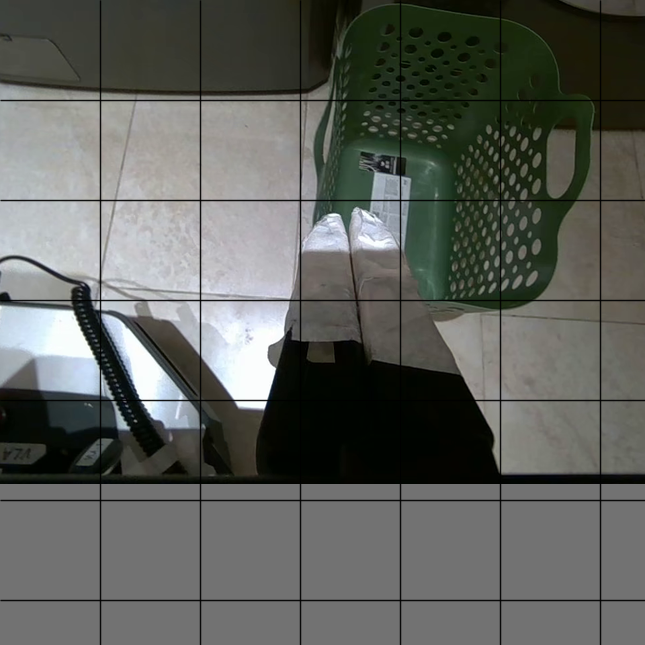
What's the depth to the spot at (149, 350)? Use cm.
49.1
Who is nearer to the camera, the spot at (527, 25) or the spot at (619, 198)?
spot at (527, 25)
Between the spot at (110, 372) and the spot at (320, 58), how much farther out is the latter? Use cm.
34.8
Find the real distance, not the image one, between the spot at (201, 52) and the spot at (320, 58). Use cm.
21.5
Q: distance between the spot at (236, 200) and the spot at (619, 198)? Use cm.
76.4
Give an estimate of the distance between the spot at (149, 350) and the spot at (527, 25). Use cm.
68.5
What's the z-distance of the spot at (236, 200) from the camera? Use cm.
82.4
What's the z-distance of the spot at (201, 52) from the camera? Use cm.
75.7
